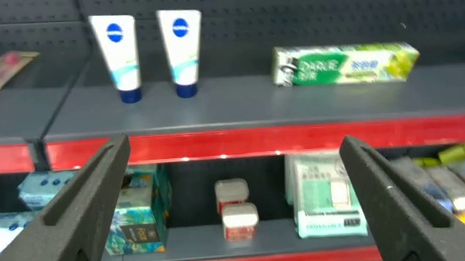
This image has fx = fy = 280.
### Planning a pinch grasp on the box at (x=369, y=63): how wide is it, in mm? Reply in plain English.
In reality, the box at (x=369, y=63) is 58 millimetres wide.

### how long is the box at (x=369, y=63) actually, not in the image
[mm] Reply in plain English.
Measured along its longest side, the box at (x=369, y=63) is about 225 millimetres.

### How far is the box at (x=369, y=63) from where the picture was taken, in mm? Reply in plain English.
Relative to the camera, the box at (x=369, y=63) sits at a depth of 439 millimetres.

